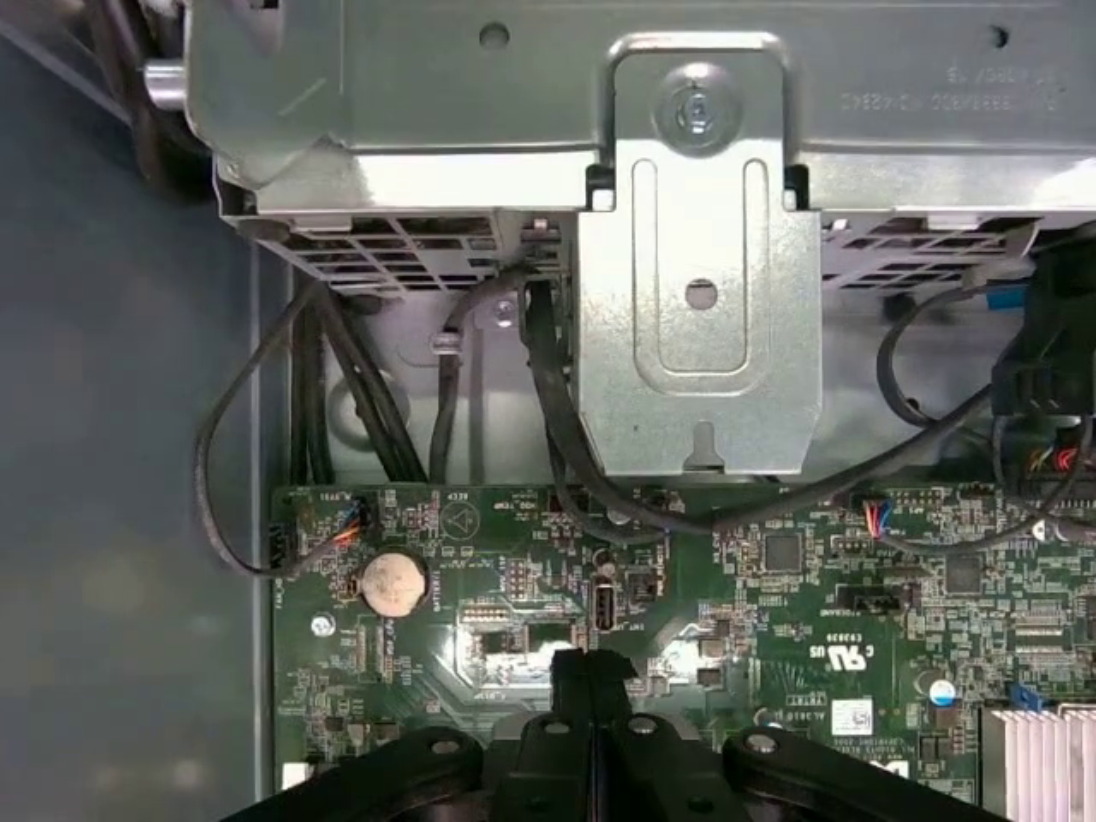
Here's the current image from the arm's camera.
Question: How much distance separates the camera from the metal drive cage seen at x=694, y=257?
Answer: 13.4 centimetres.

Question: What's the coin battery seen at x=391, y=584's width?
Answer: 2.0 centimetres.

